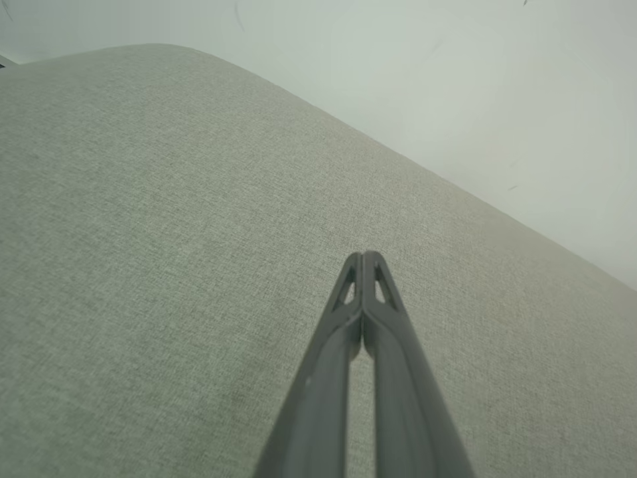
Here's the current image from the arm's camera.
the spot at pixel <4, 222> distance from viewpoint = 17 cm.
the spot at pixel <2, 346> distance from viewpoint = 14 cm.
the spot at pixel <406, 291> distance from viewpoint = 23 cm.
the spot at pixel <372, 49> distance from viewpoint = 55 cm.
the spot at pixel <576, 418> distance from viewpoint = 21 cm.
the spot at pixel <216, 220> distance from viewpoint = 22 cm.
